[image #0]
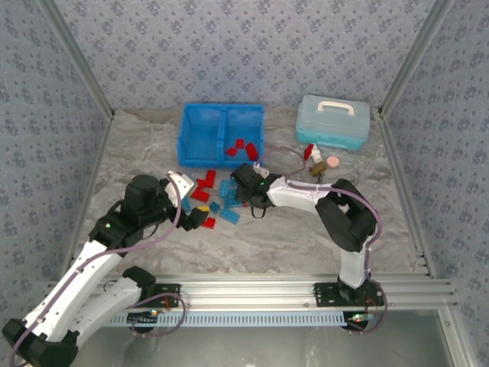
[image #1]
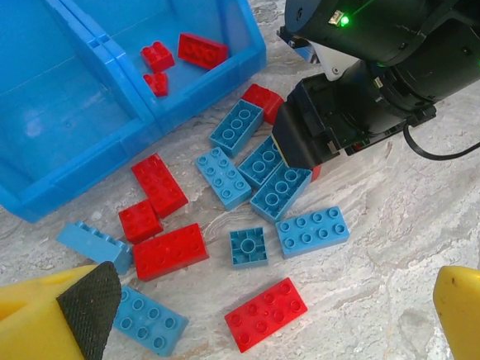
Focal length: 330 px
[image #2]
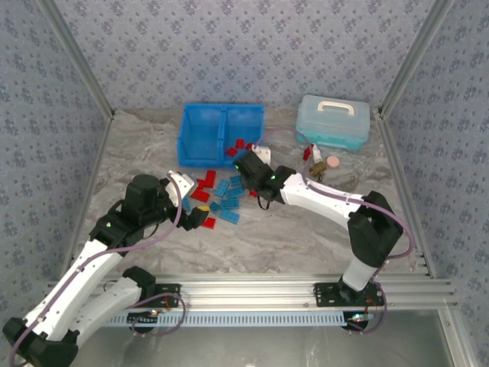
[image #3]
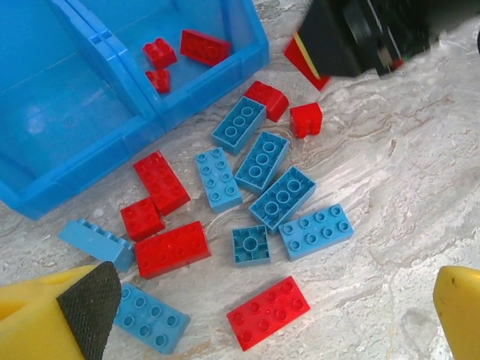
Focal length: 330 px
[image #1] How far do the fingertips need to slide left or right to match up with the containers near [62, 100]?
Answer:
left by 272 mm
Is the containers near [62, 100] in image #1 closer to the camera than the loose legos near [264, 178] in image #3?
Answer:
no
